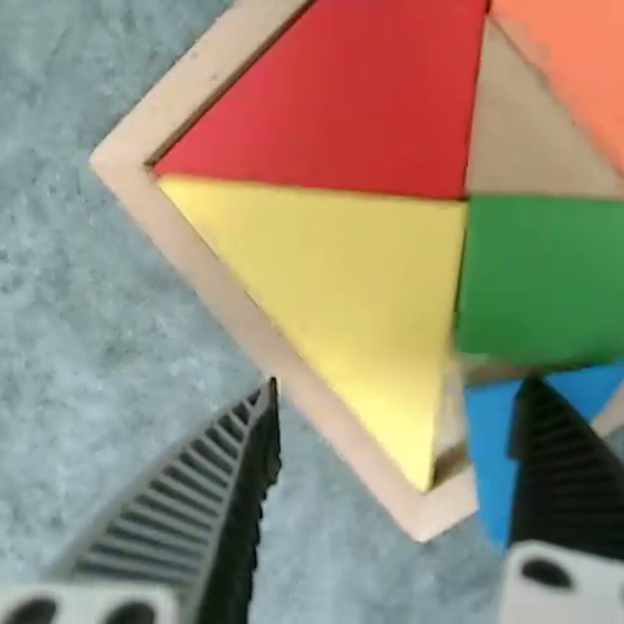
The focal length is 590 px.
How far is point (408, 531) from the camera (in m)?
0.142
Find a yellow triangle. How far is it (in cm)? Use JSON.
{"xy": [352, 272], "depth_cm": 12.7}
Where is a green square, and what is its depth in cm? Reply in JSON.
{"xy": [553, 267], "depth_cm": 12.1}
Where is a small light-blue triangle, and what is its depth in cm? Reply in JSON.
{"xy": [586, 389], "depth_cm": 12.6}
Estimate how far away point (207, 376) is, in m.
0.139
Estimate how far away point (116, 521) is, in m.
0.087
